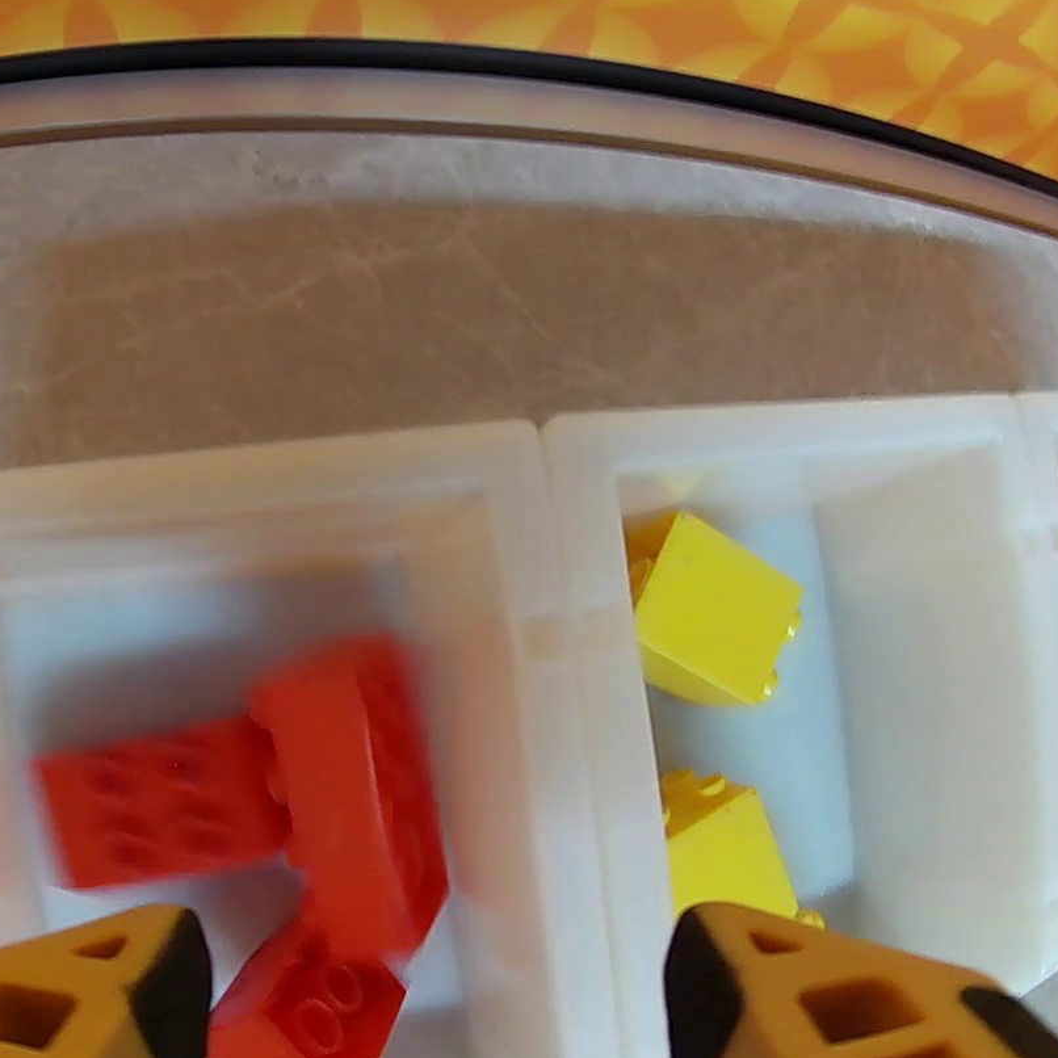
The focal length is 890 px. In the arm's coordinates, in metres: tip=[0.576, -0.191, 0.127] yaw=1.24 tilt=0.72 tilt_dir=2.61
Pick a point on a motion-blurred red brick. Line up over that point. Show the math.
Motion-blurred red brick: pixel (353, 794)
Spot straight below the gripper: (304, 817)
Gap right in the picture ≈ 0.010 m
Gap up in the picture ≈ 0.005 m
Picture right, in the arm's axes = (cos(yaw), sin(yaw)) = (cos(1.24), sin(1.24)) = (0.325, 0.946)
Picture up, in the arm's axes = (-sin(yaw), cos(yaw)) = (-0.946, 0.325)
Move = gap right * picture right + gap up * picture up = 0.010 * (0.325, 0.946) + 0.005 * (-0.946, 0.325) = (-0.001, 0.011) m
New position = tip + move = (0.576, -0.191) + (-0.001, 0.011) = (0.575, -0.180) m
Length of the move = sqrt((-0.001)^2 + 0.011^2) = 0.011 m
Already lined up (within 0.02 m)? 0.011 < 0.02, so yes
